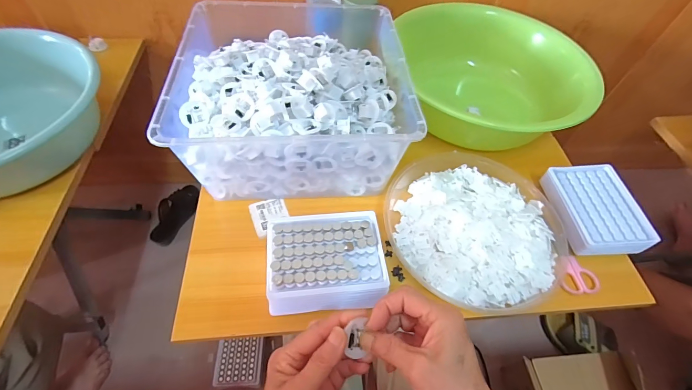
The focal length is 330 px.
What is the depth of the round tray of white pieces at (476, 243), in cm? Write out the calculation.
Edges: (387, 232), (565, 233)
Physical span ≈ 24.8 cm
Span in pixels = √((565 − 387)² + (233 − 232)²) = 178 px
Distance = focal length × physical span / span in pixels = 330 × 24.8 / 178 = 46.0 cm
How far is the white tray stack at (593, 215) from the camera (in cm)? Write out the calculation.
Edges: (541, 177), (660, 241)
Physical span ≈ 19.5 cm
Span in pixels = √((660 − 541)² + (241 − 177)²) = 135 px
Distance = focal length × physical span / span in pixels = 330 × 19.5 / 135 = 47.7 cm
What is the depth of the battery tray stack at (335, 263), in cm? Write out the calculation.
Edges: (266, 263), (385, 263)
Physical span ≈ 14.4 cm
Span in pixels = 385 − 266 = 119 px
Distance = focal length × physical span / span in pixels = 330 × 14.4 / 119 = 39.9 cm
